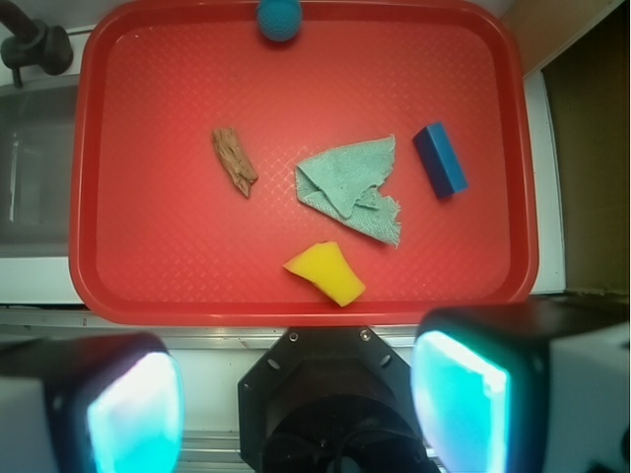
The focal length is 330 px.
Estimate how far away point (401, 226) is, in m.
0.289
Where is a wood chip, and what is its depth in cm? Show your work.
Pixel: (235, 163)
Opposite edges: (219, 128), (250, 192)
Apparent span = sqrt((250 - 219)^2 + (192 - 128)^2) = 71 px
Actual span: about 6.3 cm
Depth = focal length * actual span / apparent span = 330 * 6.3 / 71 = 29.3 cm
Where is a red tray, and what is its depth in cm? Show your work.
Pixel: (159, 277)
Opposite edges: (73, 163), (530, 163)
Apparent span = 530 - 73 = 457 px
Actual span: about 41.4 cm
Depth = focal length * actual span / apparent span = 330 * 41.4 / 457 = 29.9 cm
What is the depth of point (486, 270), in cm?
29.0
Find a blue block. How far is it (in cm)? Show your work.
Pixel: (441, 161)
Opposite edges: (426, 127), (454, 193)
Apparent span = sqrt((454 - 426)^2 + (193 - 127)^2) = 72 px
Actual span: about 6.1 cm
Depth = focal length * actual span / apparent span = 330 * 6.1 / 72 = 28.0 cm
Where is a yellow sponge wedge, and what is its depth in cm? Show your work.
Pixel: (327, 273)
Opposite edges: (307, 250), (344, 306)
Apparent span = sqrt((344 - 307)^2 + (306 - 250)^2) = 67 px
Actual span: about 5.5 cm
Depth = focal length * actual span / apparent span = 330 * 5.5 / 67 = 27.1 cm
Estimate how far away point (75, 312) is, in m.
0.292
